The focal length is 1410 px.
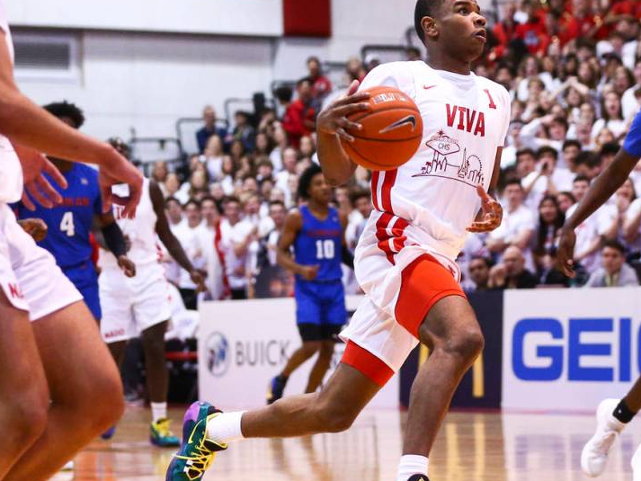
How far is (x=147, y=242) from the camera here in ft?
35.7

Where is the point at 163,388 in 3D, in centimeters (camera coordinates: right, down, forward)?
(-115, 109, 1032)

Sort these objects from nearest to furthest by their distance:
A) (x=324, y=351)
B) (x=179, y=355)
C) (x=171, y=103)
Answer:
(x=324, y=351) < (x=179, y=355) < (x=171, y=103)

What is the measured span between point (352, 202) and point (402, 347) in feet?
34.1

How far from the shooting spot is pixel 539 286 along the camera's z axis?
13.1 meters

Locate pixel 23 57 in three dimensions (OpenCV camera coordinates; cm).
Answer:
(-519, -321, 2470)

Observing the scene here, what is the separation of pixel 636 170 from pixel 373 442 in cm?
513

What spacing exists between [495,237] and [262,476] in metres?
6.87

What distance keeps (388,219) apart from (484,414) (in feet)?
25.4

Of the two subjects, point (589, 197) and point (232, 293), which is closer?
point (589, 197)

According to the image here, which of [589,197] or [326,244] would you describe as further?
[326,244]

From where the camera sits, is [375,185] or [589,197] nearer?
[375,185]

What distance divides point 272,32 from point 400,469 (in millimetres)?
21312

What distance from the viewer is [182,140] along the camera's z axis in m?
25.2

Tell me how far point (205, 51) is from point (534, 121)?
35.4ft

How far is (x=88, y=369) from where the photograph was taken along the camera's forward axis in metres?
3.79

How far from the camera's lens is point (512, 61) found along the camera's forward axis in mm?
19482

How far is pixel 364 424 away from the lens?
11965 mm

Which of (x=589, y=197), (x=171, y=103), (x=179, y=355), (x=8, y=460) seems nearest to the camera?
(x=8, y=460)

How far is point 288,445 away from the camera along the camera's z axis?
10015 mm

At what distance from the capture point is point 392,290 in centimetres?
522

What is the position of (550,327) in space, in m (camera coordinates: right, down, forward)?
(2.09, 0.79, 12.73)

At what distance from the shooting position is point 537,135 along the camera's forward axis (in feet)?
52.9
